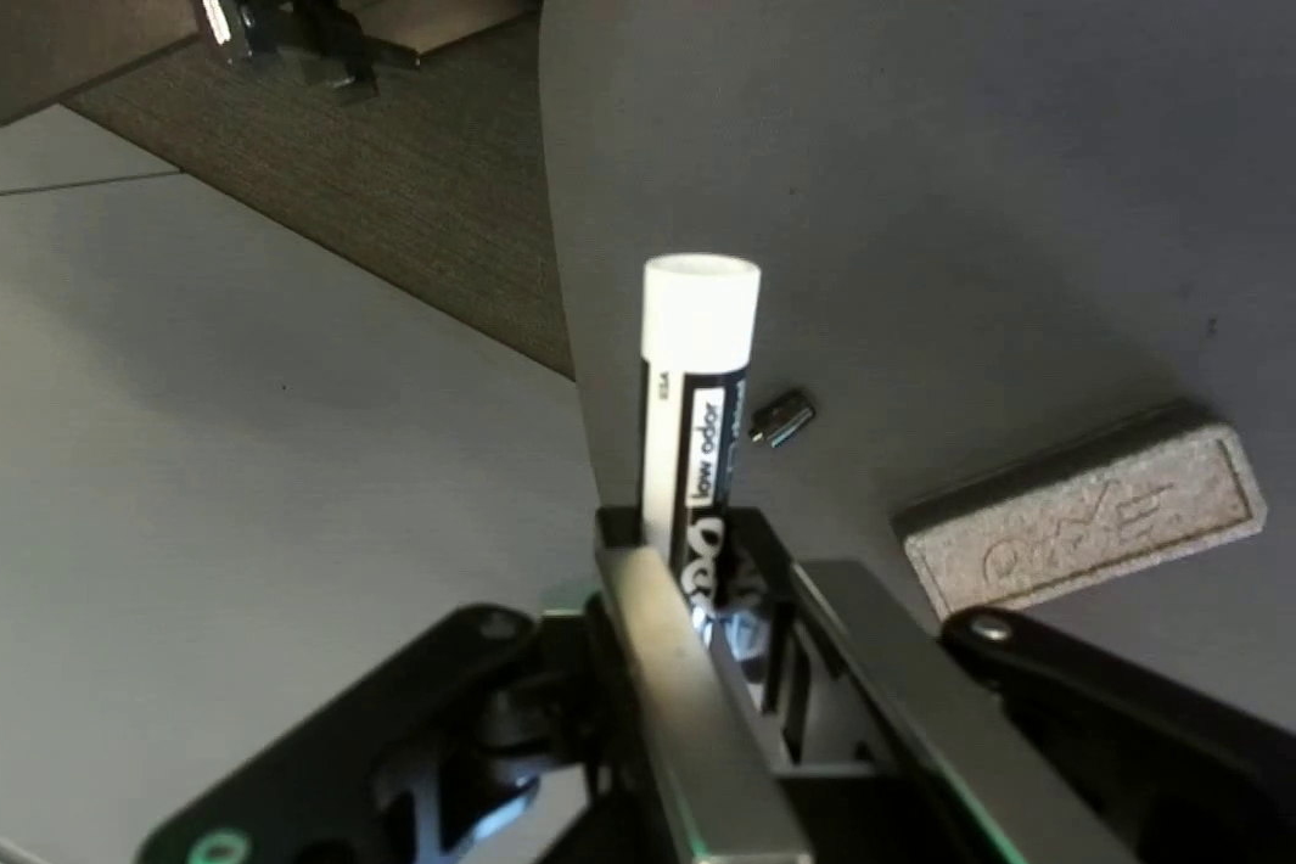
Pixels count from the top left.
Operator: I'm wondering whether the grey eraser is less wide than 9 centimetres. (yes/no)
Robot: yes
